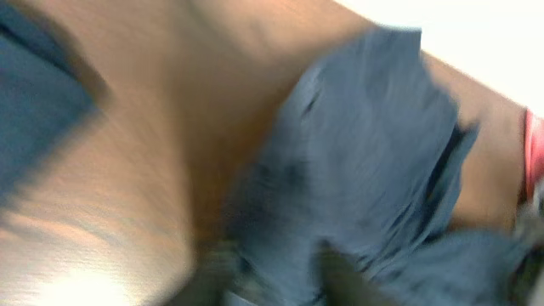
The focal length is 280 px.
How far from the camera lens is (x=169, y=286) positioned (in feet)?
0.829

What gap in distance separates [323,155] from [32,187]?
281 mm

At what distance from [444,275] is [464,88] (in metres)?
0.329

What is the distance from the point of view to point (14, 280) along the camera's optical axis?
20.7cm

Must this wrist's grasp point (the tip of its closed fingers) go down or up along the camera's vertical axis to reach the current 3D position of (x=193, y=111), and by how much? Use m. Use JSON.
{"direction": "up", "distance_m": 0.076}

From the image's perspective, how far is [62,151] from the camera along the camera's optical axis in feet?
0.753

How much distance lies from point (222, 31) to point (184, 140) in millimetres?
131

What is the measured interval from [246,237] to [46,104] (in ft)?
0.697

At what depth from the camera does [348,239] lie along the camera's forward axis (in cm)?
34.3

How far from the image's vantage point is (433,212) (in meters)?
0.411

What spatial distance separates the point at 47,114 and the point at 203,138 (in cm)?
13.0

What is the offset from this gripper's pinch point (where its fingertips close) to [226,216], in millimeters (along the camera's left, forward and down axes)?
(48, 188, 31)

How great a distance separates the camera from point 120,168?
0.247 metres

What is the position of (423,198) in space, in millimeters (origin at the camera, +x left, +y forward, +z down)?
(-225, 413, 68)

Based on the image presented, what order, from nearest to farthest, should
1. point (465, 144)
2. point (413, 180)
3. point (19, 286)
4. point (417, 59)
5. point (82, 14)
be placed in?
point (19, 286) < point (82, 14) < point (413, 180) < point (417, 59) < point (465, 144)

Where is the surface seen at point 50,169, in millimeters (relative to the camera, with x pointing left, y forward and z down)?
(184, 225, 13)

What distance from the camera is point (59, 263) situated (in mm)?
220

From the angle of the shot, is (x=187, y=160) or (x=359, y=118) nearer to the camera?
(x=187, y=160)

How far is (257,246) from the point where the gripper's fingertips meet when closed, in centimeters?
20.3

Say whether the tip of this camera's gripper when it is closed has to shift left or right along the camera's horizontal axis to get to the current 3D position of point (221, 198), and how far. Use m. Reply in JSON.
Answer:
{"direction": "left", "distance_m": 0.053}

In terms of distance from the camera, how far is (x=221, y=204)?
28.3 cm

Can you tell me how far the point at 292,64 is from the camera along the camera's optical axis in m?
0.343

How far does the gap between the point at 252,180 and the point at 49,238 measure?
17.9cm

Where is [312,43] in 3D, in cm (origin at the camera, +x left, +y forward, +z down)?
(-5.0, 36.0, -14.3)

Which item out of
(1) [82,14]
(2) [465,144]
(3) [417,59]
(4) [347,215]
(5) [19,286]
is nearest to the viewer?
(5) [19,286]

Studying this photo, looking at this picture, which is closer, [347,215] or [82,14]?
[82,14]

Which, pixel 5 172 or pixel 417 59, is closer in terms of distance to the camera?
pixel 5 172
